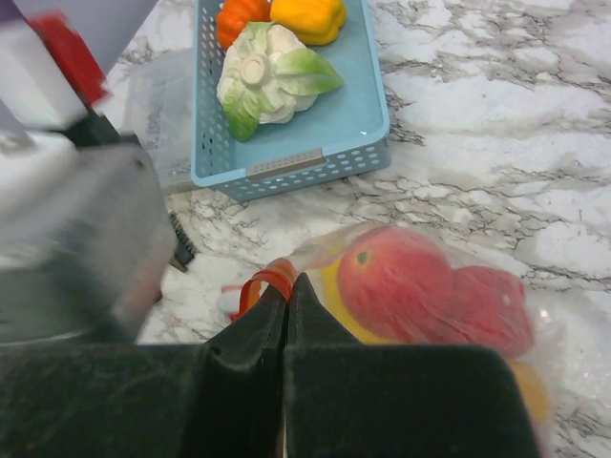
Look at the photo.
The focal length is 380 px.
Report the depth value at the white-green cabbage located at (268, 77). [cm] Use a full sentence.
The depth of the white-green cabbage located at (268, 77) is 40.8 cm.
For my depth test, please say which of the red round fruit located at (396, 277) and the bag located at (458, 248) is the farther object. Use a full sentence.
Between the red round fruit located at (396, 277) and the bag located at (458, 248), the one lying at greater depth is the bag.
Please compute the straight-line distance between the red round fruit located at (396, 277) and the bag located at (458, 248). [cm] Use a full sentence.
In the real scene, the red round fruit located at (396, 277) and the bag located at (458, 248) are separated by 13.2 cm, point to point.
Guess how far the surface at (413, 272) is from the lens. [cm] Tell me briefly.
The surface at (413, 272) is at a depth of 26.5 cm.
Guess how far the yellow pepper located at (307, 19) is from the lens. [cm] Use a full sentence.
The z-distance from the camera to the yellow pepper located at (307, 19) is 44.0 cm.
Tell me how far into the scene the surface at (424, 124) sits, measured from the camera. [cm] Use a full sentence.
Relative to the camera, the surface at (424, 124) sits at a depth of 41.3 cm.
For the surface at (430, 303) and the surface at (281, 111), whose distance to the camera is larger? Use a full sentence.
Between the surface at (430, 303) and the surface at (281, 111), the more distant from the lens is the surface at (281, 111).
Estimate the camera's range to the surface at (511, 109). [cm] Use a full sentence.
The camera's distance to the surface at (511, 109) comes out to 38.5 cm.
